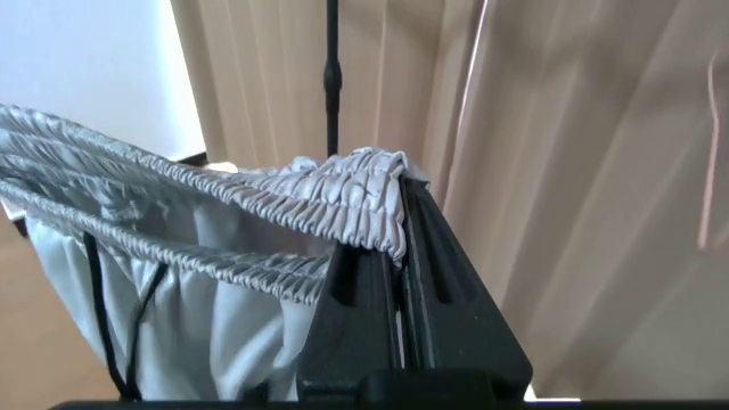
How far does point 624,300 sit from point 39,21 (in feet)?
5.929

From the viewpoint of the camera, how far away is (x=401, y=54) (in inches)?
30.61

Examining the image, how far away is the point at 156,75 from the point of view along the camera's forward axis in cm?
149.1

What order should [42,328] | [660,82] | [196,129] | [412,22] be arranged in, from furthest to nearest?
[196,129]
[42,328]
[412,22]
[660,82]

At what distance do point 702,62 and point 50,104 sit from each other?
1759 mm

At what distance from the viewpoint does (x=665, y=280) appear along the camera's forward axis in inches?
27.29

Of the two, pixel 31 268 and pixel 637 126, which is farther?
pixel 31 268

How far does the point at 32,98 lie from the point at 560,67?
5.215ft

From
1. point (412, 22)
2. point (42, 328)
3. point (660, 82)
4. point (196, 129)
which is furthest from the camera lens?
point (196, 129)

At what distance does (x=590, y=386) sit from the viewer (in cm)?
92.3

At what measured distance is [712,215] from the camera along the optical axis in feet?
1.963

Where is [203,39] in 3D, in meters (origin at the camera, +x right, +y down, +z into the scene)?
(-0.505, -0.533, 1.175)

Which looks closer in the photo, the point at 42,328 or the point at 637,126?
the point at 637,126

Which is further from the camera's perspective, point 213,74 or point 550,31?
point 213,74

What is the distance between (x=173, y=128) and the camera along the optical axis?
164.7cm

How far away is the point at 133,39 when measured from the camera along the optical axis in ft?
4.495

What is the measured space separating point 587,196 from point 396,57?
0.474 metres

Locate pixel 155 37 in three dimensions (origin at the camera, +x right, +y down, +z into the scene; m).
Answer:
(-0.795, -0.652, 1.415)

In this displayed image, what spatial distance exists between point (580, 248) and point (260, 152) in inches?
40.58

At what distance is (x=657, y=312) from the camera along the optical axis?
2.403 feet

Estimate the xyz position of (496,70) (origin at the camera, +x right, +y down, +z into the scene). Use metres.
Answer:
(0.251, -0.252, 0.684)

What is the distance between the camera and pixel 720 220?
0.594 meters

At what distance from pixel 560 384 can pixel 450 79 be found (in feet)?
2.797
